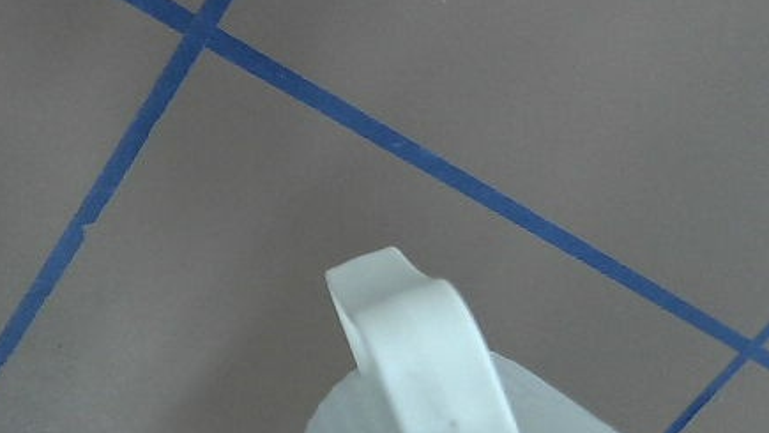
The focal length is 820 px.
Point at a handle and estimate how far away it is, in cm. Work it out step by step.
Location: (412, 333)
Endpoints: (369, 377), (479, 335)
Size in the image = √((479 - 369)² + (377 - 335)²) = 118 px
Actual size ≈ 2.2 cm
Distance = focal length × actual size / size in the image = 820 × 2.2 / 118 = 15.3 cm
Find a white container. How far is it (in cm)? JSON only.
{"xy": [441, 430], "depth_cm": 14.1}
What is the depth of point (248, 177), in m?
0.37
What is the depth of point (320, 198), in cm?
38.5
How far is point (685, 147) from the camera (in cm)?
41.6
